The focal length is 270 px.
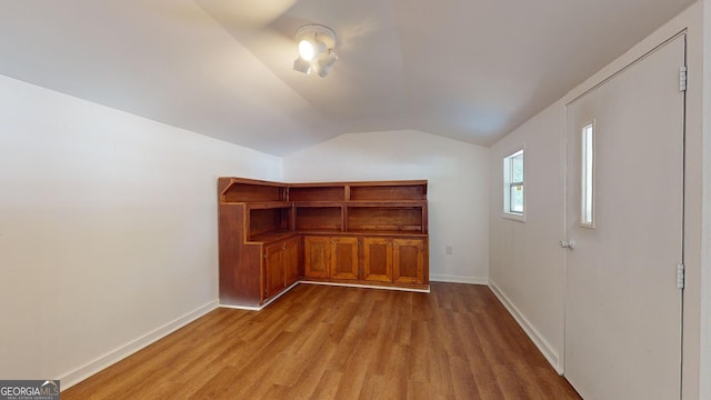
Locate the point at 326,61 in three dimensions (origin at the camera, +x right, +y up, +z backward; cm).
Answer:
(-21, 98, -192)

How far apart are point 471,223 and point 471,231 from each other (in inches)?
5.0

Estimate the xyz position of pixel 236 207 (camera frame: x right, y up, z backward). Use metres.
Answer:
(-1.50, -0.09, -3.42)

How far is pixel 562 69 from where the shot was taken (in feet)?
5.79

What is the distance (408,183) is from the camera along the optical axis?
4.21 meters

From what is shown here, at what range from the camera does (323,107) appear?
3.29 metres

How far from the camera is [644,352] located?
1365mm

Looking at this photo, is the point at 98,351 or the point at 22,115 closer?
the point at 22,115

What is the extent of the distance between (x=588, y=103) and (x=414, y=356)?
2.32 metres

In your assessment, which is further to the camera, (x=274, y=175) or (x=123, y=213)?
(x=274, y=175)

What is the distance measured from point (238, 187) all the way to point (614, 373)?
13.0ft

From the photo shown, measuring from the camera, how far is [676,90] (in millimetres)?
1200

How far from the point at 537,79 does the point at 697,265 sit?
1.43m

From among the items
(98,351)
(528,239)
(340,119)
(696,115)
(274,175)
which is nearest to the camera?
(696,115)

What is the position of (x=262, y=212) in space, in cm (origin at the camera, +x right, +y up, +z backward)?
(-147, -20, -431)

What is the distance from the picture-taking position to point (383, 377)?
81.8 inches

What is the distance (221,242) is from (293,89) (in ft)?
6.90

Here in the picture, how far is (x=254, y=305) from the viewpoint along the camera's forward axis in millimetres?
3355

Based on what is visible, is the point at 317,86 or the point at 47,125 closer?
the point at 47,125

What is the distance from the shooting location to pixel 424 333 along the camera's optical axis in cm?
274

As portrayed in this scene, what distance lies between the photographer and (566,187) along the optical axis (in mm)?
2088

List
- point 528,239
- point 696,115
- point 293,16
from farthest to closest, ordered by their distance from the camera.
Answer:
point 528,239 → point 293,16 → point 696,115

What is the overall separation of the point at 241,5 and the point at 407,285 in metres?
3.70
